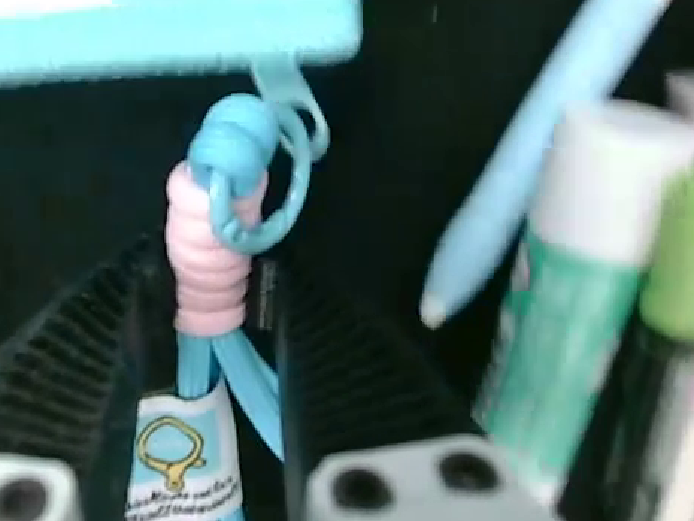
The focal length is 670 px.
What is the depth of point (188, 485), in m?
0.13
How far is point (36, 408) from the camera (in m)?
0.09
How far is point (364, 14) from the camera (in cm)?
12.4
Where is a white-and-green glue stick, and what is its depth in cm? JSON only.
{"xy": [591, 263], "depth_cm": 11.2}
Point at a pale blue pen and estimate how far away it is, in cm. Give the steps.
Position in the image: (584, 67)
Edges: (551, 52), (610, 89)
Size in pixels = √((610 - 551)² + (89 - 52)²) = 70 px
True size ≈ 1.2 cm
Distance from the camera = focal length · true size / size in pixels = 670 · 1.2 / 70 = 11.5 cm
